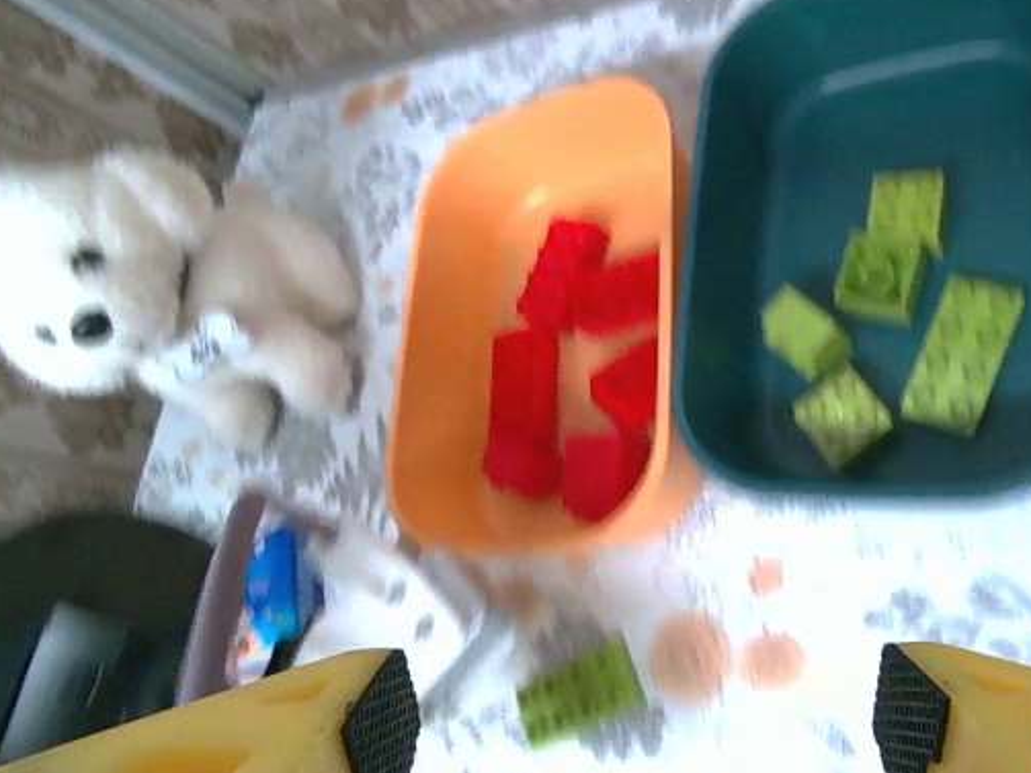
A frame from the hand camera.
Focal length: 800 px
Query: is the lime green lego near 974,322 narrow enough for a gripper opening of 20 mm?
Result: No.
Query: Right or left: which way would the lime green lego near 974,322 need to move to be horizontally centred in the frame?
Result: Left.
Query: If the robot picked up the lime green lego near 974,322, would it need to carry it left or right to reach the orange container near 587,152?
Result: Left.
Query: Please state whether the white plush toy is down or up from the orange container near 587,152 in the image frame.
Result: Down.
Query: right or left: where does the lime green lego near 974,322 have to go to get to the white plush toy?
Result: Left.
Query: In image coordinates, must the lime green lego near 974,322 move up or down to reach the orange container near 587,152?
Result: Up.
